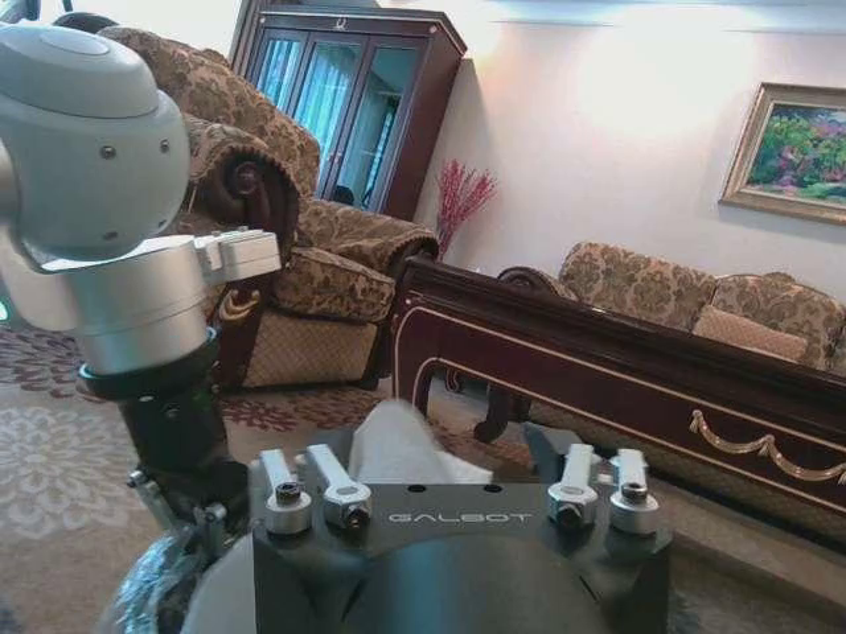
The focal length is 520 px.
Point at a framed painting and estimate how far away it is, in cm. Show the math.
Location: (792, 148)
Endpoints: (782, 214), (804, 86)
Apparent size = sqrt((804 - 782)**2 + (214 - 86)**2) = 130 px
True size ~ 66.5 cm
Distance from the camera = focal length * true size / apparent size = 520 * 66.5 / 130 = 266.0 cm
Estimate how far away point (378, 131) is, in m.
3.400
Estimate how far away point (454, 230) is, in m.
3.318
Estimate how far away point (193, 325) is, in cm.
27.2
